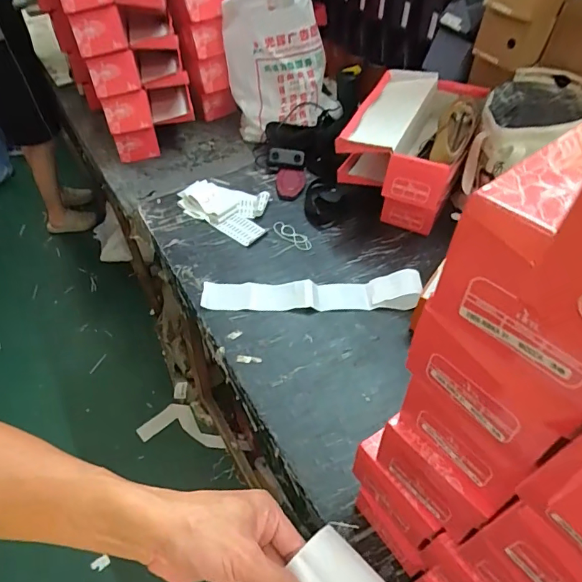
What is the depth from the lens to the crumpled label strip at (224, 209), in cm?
117.1
